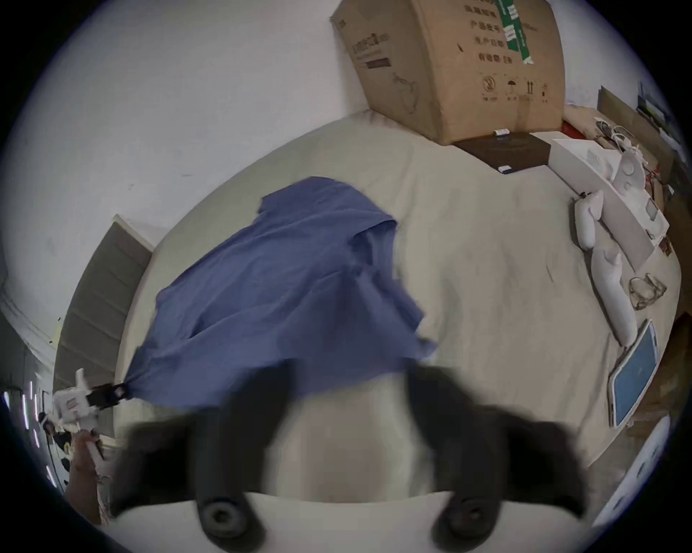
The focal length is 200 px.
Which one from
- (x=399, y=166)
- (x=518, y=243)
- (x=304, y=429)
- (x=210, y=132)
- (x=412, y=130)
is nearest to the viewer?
(x=304, y=429)

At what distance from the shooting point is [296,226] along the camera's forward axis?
1.028ft

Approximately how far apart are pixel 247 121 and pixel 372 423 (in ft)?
3.454

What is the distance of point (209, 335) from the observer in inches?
9.64

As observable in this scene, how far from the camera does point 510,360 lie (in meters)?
0.141

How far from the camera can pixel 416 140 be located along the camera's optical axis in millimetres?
406

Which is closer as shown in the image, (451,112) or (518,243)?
(518,243)

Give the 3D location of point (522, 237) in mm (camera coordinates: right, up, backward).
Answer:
(227, 50, -196)

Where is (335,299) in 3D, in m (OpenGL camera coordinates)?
(-0.012, -0.026, -0.231)

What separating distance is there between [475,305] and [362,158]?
397 millimetres

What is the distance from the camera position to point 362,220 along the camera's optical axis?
282mm

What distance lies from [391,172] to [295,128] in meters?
0.679

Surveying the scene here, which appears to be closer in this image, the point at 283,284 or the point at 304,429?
the point at 304,429

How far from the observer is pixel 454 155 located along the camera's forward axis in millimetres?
329

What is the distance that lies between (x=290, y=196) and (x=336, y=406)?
368mm

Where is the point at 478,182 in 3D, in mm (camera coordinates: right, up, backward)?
(218, 155, -269)

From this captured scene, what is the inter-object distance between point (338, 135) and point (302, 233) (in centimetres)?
49.2

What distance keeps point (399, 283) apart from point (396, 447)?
6.71 inches

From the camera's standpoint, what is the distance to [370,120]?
0.596 metres

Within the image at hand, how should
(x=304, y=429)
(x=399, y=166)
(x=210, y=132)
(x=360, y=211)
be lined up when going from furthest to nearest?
(x=210, y=132)
(x=399, y=166)
(x=360, y=211)
(x=304, y=429)

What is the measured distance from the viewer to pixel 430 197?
0.283 meters

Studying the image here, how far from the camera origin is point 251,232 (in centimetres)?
36.2

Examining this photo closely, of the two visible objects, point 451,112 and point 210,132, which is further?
point 210,132
